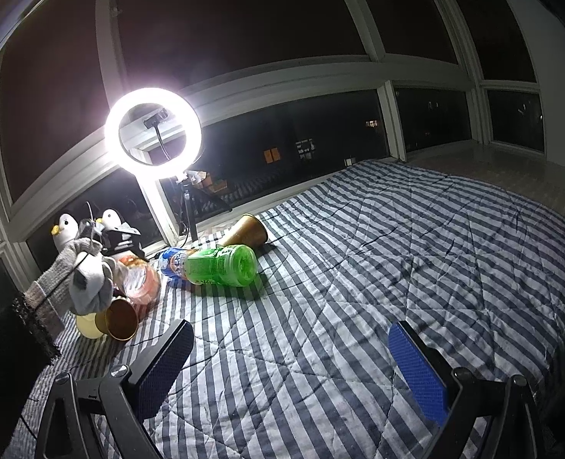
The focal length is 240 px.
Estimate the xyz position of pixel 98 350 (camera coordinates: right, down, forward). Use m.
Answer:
(-0.365, 0.222, 0.313)

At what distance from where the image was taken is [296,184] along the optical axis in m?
0.844

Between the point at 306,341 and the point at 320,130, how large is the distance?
74.5 cm

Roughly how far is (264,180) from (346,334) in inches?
25.61

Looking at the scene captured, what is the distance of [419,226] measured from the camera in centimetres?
37.3

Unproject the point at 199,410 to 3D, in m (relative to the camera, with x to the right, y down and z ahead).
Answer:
(-0.092, 0.190, 0.188)

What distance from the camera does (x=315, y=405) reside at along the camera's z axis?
0.169m

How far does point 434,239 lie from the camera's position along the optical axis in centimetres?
33.0

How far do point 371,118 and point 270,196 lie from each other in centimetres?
52.1

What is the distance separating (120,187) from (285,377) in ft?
2.524

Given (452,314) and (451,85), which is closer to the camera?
(452,314)

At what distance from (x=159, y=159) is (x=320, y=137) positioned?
549mm

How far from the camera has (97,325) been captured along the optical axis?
1.075 ft

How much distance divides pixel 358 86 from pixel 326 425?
0.945 meters

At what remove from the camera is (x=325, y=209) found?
0.558 m

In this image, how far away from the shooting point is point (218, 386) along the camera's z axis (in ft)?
0.710

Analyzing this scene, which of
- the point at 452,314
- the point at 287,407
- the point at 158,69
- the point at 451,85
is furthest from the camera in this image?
the point at 451,85

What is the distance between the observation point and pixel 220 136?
71.3cm

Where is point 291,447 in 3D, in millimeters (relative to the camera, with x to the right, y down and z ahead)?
(6, 181, 136)

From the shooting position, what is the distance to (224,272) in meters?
0.356

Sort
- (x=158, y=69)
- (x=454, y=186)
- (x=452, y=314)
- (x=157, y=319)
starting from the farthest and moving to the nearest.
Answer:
(x=158, y=69), (x=454, y=186), (x=157, y=319), (x=452, y=314)

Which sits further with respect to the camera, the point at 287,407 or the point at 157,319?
the point at 157,319
